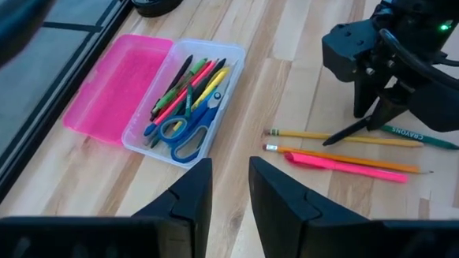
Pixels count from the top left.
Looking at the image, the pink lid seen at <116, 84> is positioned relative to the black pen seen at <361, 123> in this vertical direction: up.
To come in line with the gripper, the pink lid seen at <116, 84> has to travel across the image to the right.
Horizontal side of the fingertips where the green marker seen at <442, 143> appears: right
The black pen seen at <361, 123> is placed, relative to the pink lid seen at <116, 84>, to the right in this shot.
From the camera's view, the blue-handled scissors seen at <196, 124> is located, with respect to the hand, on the left.
